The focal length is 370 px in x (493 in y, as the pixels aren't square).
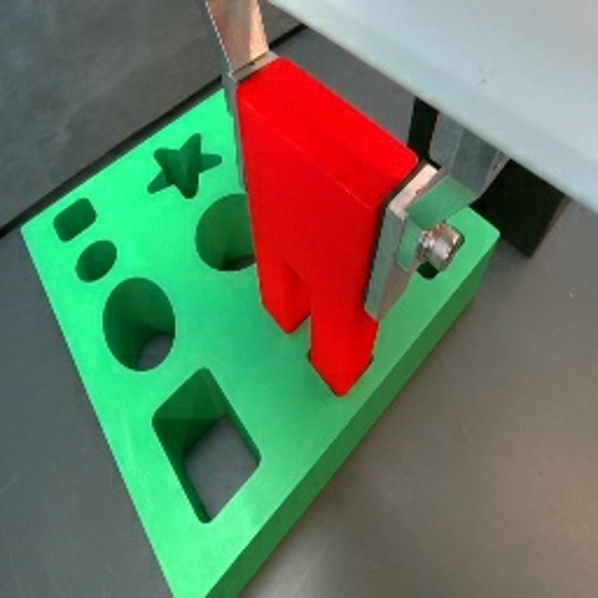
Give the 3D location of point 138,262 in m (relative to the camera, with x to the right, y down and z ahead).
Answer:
(-0.098, -0.019, 0.234)

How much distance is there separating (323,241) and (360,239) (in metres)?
0.019

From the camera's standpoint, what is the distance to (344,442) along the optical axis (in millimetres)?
193

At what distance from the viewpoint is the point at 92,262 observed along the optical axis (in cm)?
24.9

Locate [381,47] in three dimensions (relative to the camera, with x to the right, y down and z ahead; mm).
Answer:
(18, -39, 74)

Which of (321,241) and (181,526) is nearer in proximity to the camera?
(321,241)

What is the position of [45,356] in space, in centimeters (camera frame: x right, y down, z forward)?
(-18.1, 3.0, 26.6)

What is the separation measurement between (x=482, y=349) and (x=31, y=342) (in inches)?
12.82

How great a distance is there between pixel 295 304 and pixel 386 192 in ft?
0.305

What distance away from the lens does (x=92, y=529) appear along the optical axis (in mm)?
212

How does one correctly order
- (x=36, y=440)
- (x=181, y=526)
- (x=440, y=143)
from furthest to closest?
(x=36, y=440)
(x=181, y=526)
(x=440, y=143)

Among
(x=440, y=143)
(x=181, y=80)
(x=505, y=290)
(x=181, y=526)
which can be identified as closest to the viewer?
(x=440, y=143)

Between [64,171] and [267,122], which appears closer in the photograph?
[267,122]

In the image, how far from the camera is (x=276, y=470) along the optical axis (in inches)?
6.74

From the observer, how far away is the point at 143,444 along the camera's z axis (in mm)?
181

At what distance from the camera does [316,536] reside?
0.664 ft

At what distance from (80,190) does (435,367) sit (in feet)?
0.889

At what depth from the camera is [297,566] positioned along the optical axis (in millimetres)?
196

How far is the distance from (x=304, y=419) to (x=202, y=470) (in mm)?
81

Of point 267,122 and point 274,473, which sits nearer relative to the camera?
point 267,122

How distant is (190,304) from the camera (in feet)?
0.710

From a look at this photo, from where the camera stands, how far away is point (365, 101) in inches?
14.82

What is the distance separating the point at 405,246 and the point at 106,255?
8.52 inches
